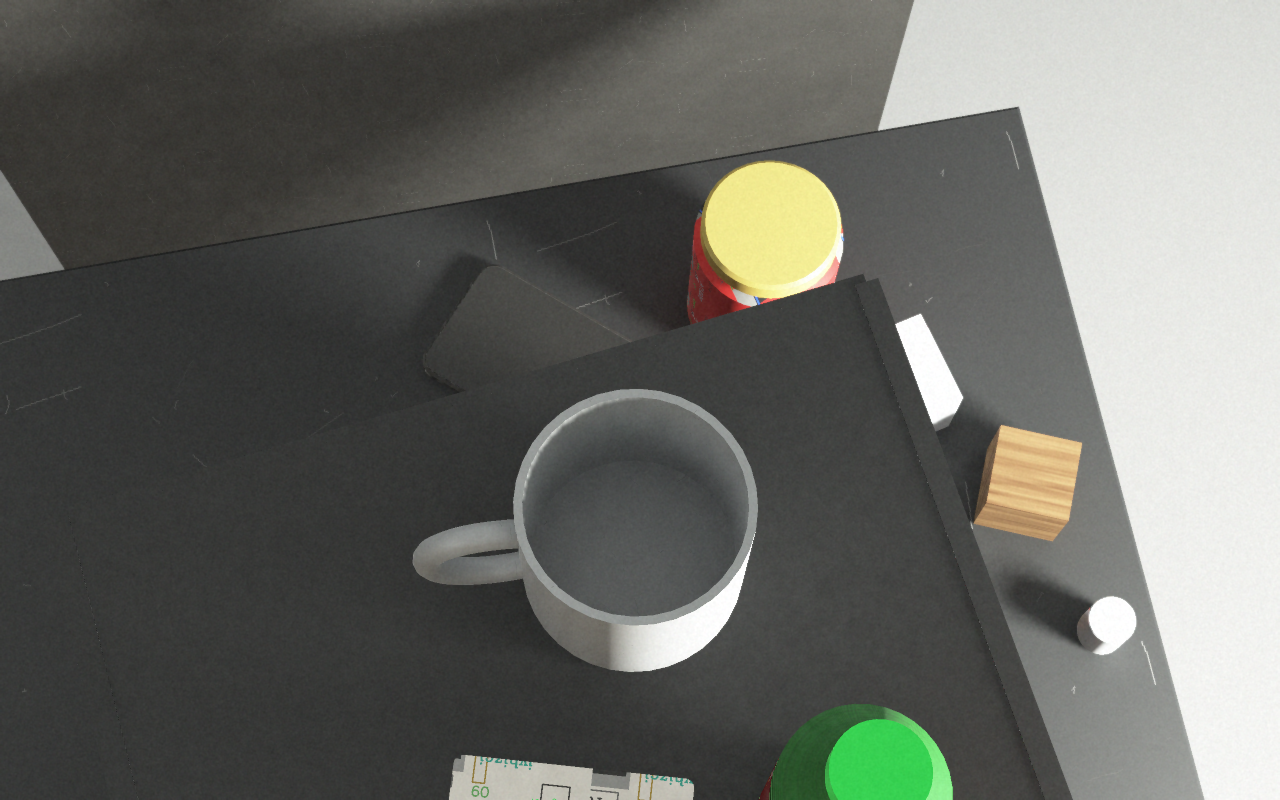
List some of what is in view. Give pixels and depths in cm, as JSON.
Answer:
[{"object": "jar", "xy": [762, 239], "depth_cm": 106.9}, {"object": "block", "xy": [1027, 483], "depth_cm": 111.4}]

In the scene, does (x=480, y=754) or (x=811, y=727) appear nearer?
(x=811, y=727)

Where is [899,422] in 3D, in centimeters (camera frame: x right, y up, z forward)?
(9.7, -0.8, 82.4)

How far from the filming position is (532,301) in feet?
3.860

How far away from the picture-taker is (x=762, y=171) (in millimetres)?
1080

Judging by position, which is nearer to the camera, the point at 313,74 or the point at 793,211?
the point at 793,211

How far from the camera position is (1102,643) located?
43.62 inches

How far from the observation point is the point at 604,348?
3.835 ft

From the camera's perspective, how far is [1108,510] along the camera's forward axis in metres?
1.154

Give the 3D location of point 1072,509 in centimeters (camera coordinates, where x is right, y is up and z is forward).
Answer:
(22.7, -5.8, 115.4)

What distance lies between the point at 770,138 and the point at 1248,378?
0.694m

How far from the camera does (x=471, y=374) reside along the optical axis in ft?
3.817

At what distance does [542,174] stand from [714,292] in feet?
1.861

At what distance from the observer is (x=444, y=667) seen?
793 mm

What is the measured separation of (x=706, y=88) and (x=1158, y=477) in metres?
0.754

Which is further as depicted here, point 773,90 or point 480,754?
point 773,90

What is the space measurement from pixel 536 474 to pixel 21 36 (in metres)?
0.682

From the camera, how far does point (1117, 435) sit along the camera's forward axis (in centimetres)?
209.5
